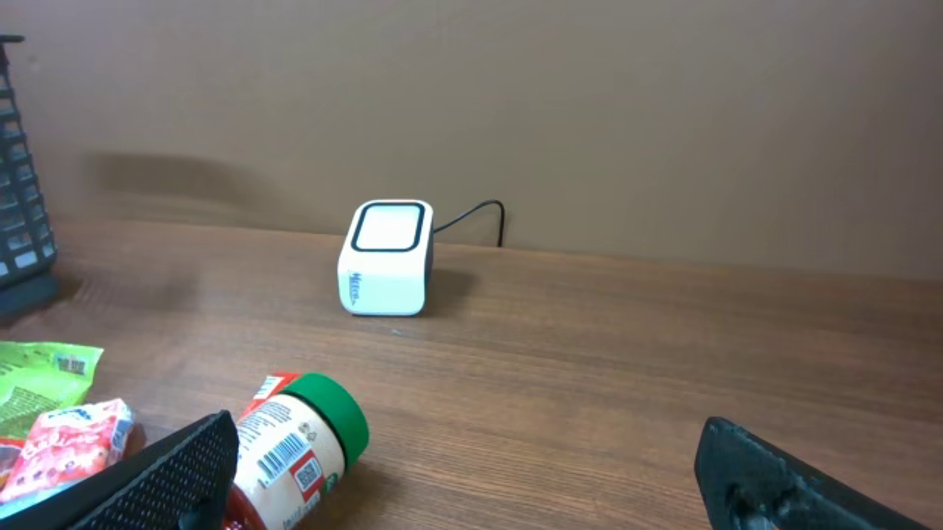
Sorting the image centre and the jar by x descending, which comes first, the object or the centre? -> The centre
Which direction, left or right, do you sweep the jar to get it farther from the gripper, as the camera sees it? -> Left
